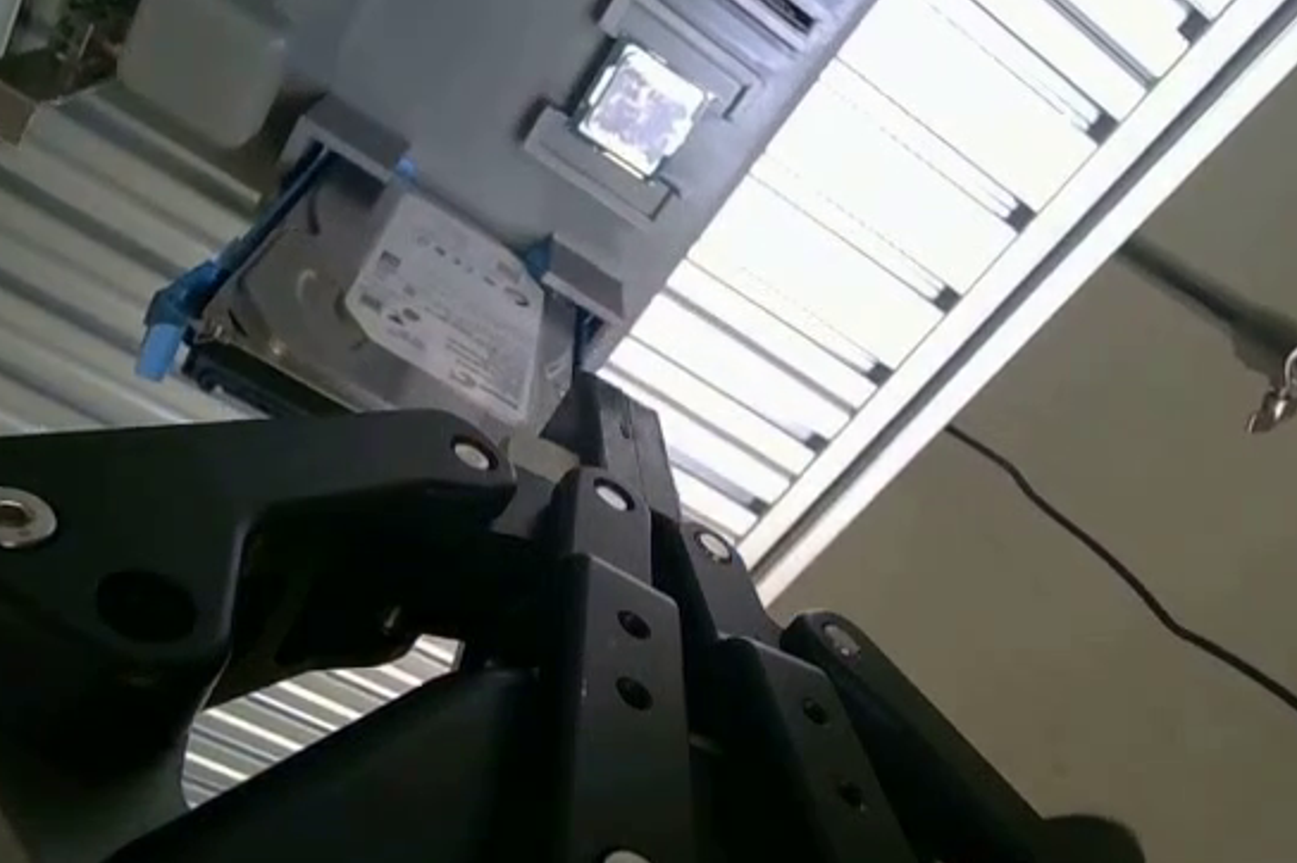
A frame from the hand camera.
The square silver processor less wide than 49 mm? Write 1 for yes and 0 for no.

1

What is the distance between the camera and the square silver processor?

316 mm

